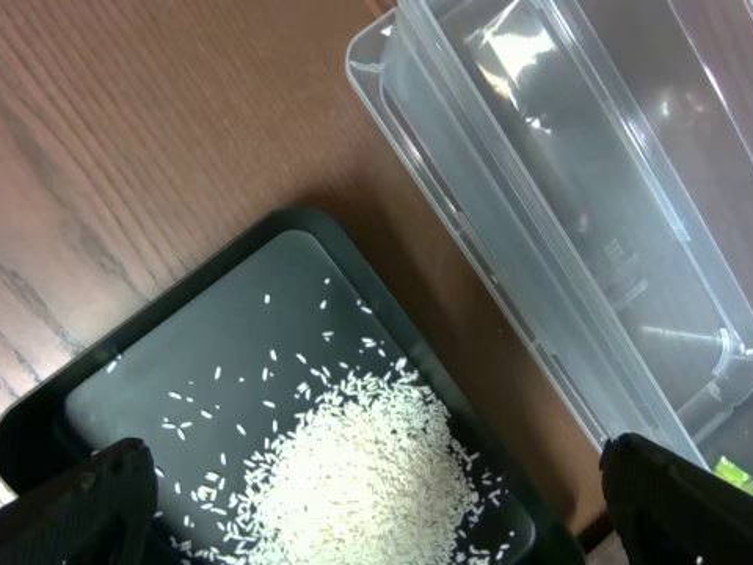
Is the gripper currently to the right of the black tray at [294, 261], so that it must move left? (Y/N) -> Y.
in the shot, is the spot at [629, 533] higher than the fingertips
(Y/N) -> N.
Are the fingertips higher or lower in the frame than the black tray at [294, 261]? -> Lower.
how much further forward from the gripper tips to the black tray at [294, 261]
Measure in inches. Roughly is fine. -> 7
